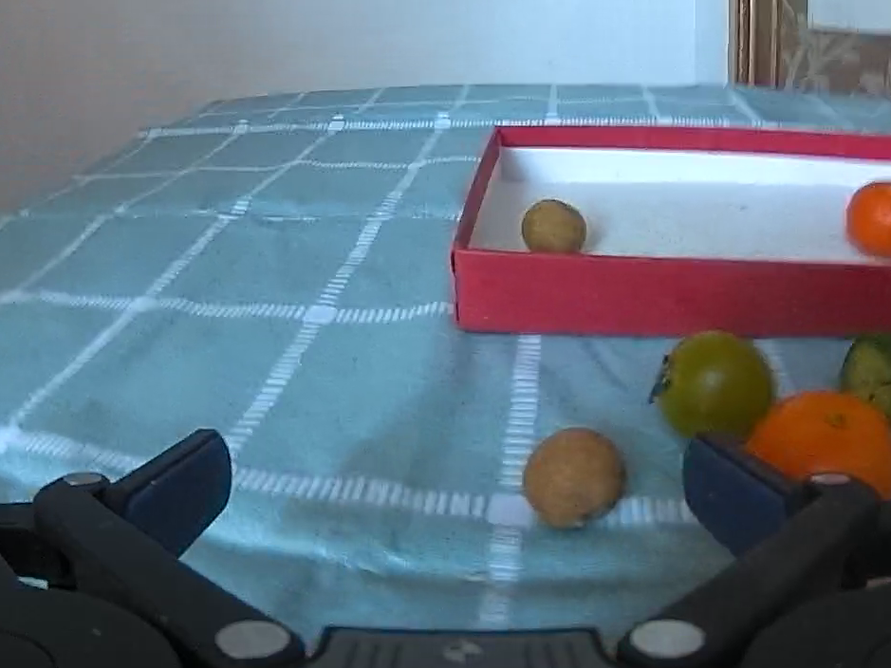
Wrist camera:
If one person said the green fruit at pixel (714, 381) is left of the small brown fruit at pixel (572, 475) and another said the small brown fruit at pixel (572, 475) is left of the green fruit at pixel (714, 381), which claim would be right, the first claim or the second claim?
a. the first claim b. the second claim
b.
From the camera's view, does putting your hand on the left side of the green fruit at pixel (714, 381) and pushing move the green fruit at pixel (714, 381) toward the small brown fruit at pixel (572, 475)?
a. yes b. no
b.
